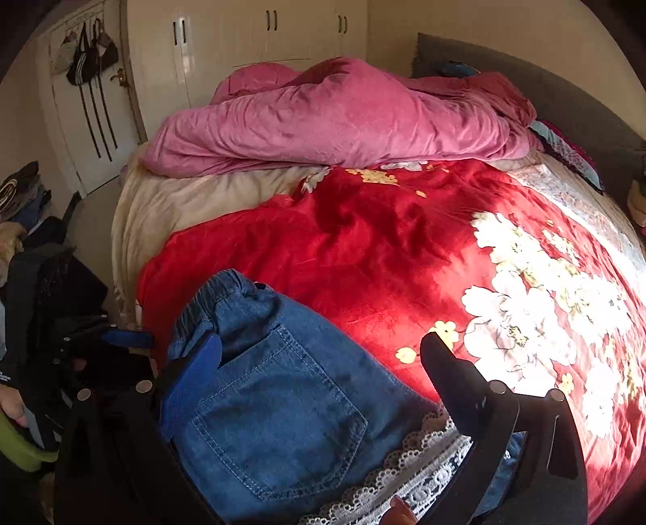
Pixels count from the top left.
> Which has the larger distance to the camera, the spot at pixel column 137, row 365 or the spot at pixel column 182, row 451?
The spot at pixel column 137, row 365
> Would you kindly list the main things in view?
Bed, pink blanket, red floral bedding, denim garment, black gripper, cupboards, door, hanging bags
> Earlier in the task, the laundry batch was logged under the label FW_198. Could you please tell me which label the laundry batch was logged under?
FW_198
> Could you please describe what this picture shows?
A black gripper is held over a blue denim garment with white lace trim on a bed in a bedroom, with colourful bedding, white cupboards and a door with bags hanging on it in view.
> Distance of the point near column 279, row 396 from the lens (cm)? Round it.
15 cm
